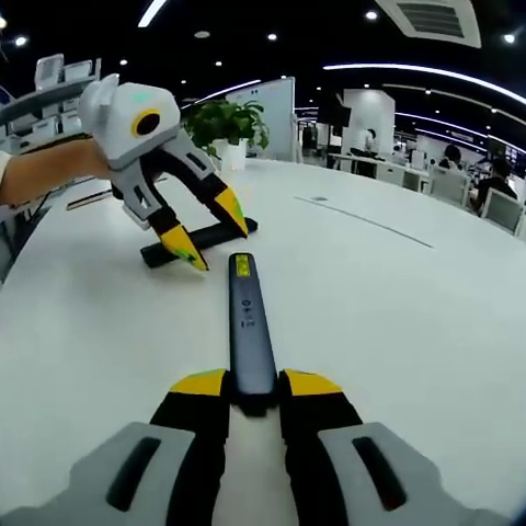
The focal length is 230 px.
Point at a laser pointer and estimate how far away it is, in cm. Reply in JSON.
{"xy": [248, 318], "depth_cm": 14.9}
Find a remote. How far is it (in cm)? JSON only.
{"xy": [203, 239], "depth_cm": 25.8}
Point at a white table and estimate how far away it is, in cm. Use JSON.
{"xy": [406, 329], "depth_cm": 14.8}
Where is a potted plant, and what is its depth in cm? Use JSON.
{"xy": [228, 126], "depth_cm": 68.4}
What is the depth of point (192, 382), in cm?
8.6
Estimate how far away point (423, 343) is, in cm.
13.3
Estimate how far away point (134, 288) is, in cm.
19.7
